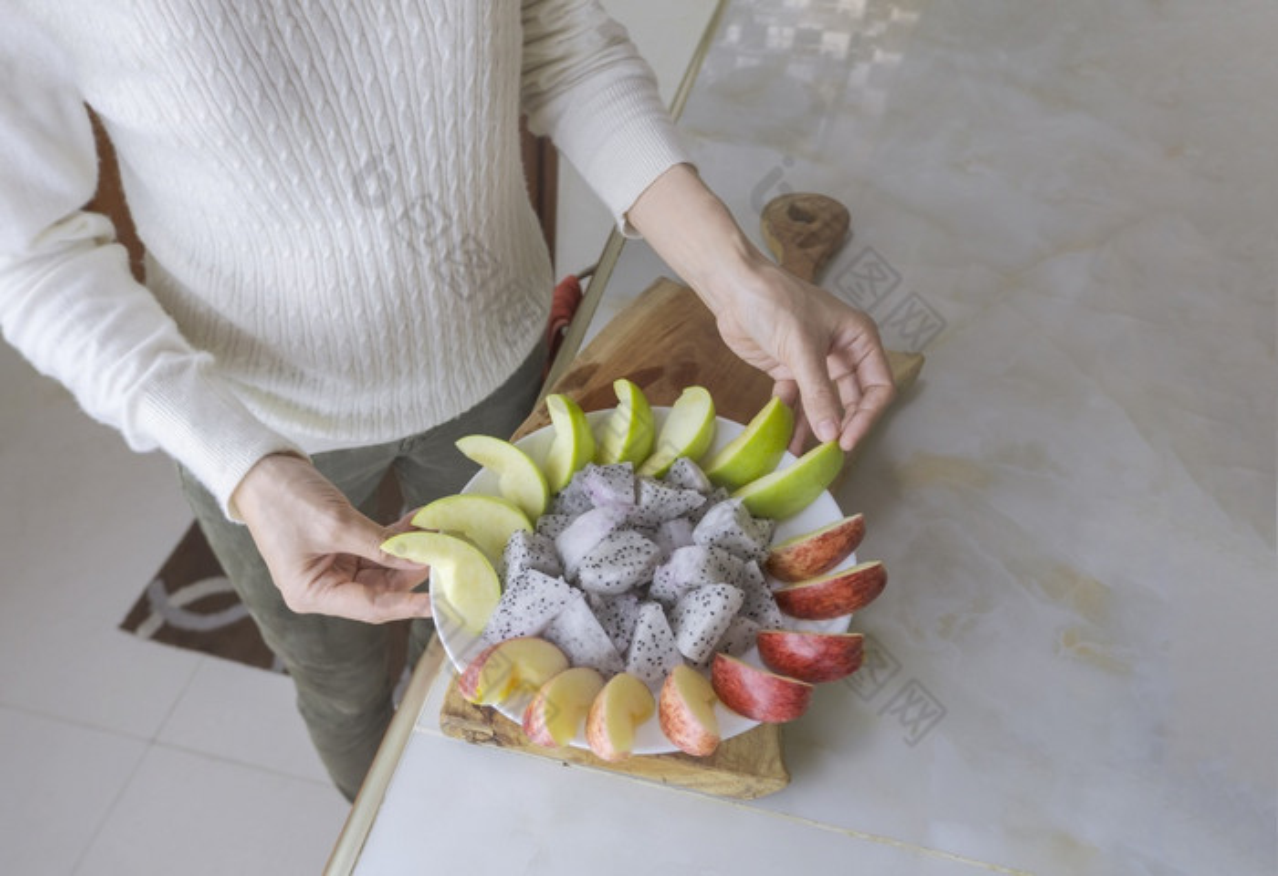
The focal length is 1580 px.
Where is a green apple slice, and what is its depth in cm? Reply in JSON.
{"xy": [475, 521], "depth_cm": 96.5}
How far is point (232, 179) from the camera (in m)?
0.982
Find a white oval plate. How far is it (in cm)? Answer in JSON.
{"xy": [650, 729], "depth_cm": 89.6}
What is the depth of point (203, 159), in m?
0.969
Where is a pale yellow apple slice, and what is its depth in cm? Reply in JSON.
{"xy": [453, 575], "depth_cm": 92.4}
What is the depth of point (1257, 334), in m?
1.270
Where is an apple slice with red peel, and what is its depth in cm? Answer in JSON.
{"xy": [833, 592], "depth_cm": 93.3}
